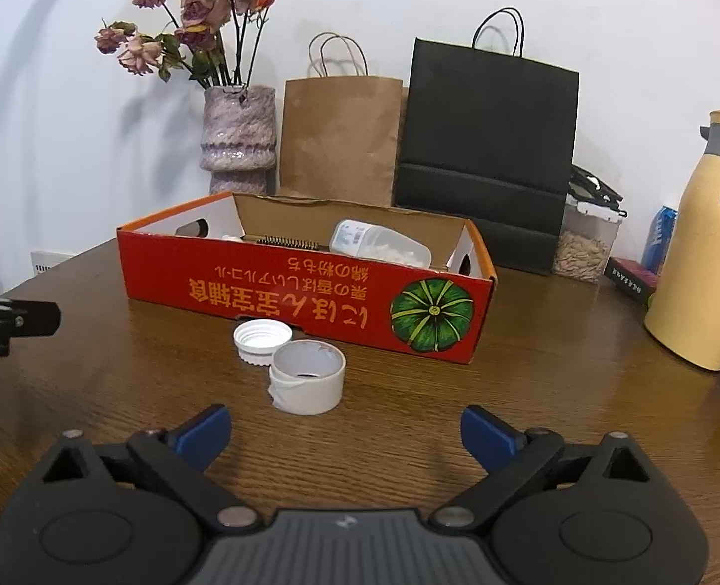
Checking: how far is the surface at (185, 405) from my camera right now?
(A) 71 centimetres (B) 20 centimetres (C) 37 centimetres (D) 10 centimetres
B
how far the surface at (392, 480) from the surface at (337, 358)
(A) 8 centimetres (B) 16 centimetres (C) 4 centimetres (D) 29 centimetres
A
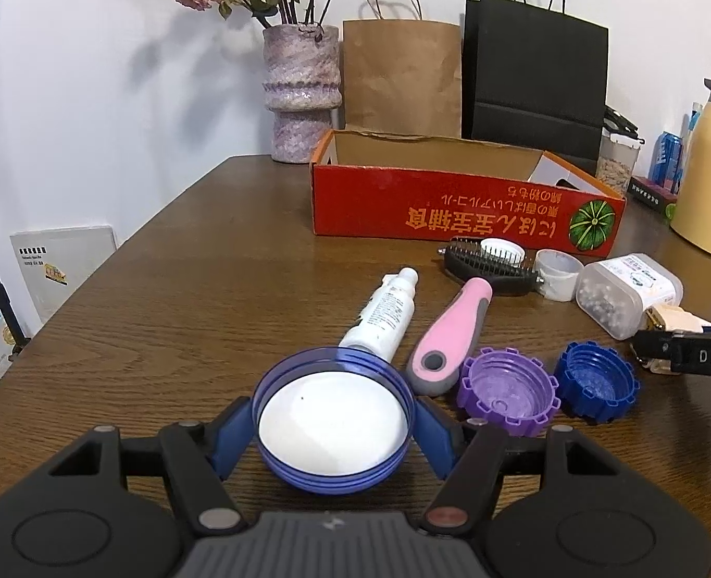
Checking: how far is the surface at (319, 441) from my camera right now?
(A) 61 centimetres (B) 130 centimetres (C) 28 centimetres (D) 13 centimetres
D
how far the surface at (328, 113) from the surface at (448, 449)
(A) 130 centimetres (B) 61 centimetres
B
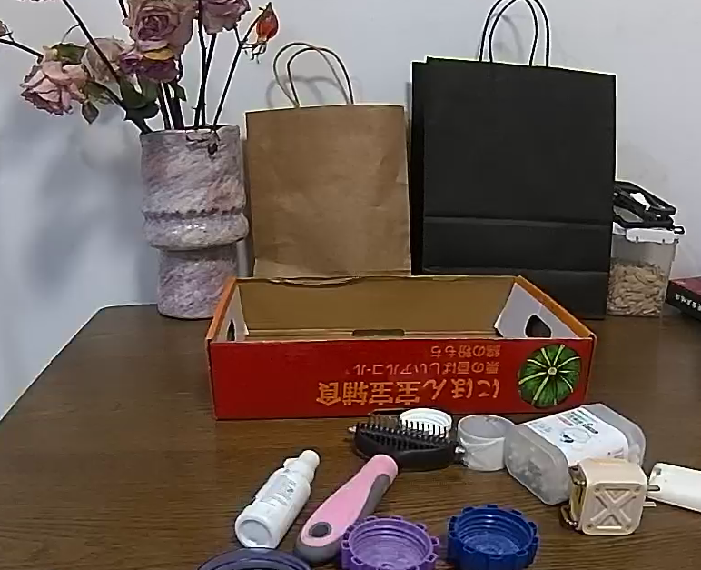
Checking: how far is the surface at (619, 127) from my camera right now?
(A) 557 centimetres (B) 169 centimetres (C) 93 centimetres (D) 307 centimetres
C
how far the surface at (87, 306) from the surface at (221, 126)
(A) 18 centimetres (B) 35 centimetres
B
